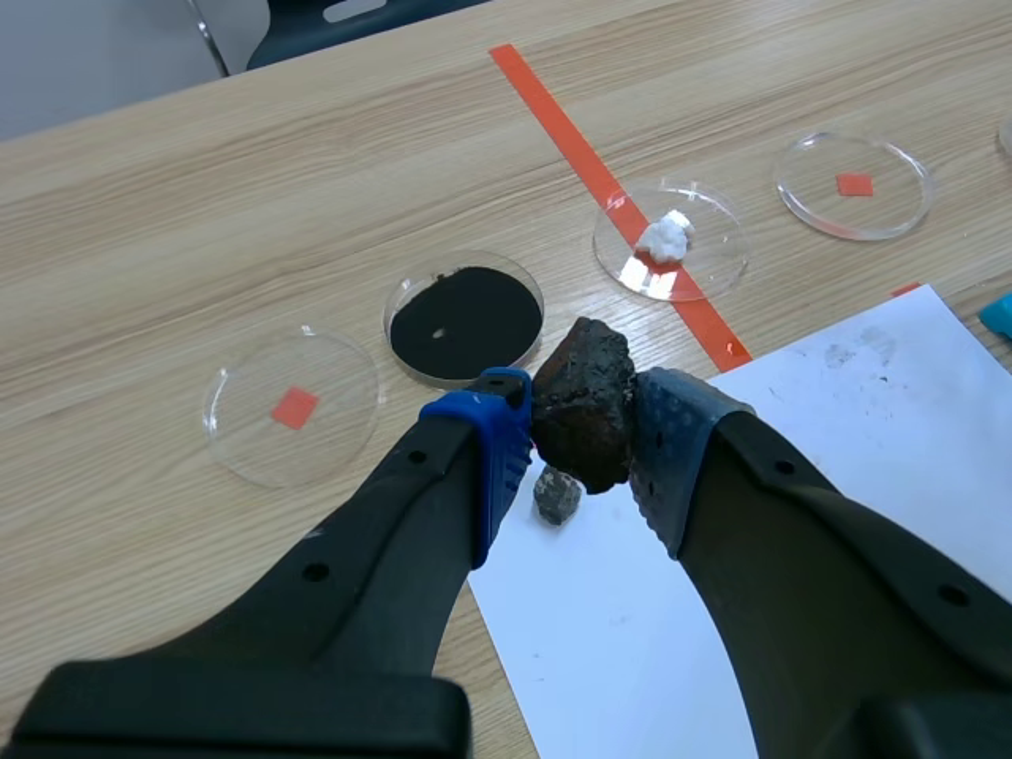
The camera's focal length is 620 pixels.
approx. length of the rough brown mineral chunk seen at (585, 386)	3.4 cm
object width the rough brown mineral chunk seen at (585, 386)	2.1 cm
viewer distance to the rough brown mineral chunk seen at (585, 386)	12.4 cm
